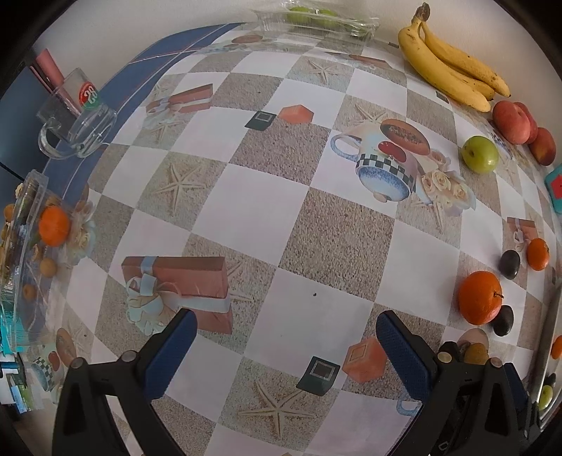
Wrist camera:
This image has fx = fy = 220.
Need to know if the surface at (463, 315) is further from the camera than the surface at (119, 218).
nope
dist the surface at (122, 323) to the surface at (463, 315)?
roughly 25.9 centimeters
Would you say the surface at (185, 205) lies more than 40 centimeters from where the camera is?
nope
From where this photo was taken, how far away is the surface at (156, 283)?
roughly 13.5 centimeters
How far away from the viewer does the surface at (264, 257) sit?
roughly 13.7 centimeters
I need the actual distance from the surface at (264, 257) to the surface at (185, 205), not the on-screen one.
roughly 7.4 centimeters
